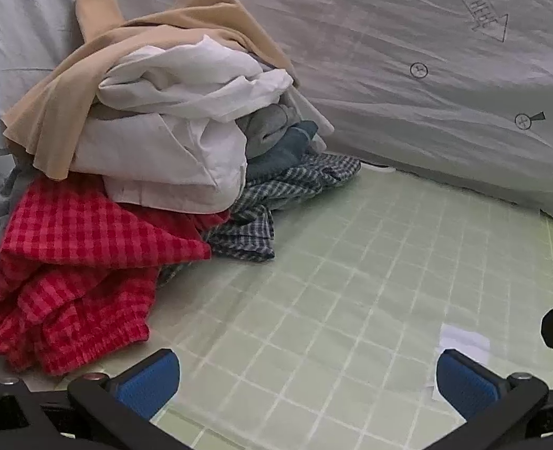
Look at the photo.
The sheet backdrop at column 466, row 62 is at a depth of 53.4 cm.
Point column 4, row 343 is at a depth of 29.0 cm.
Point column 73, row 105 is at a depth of 31.1 cm.
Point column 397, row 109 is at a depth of 61.2 cm.
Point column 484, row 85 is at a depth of 53.3 cm.
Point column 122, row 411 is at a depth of 7.6 cm.
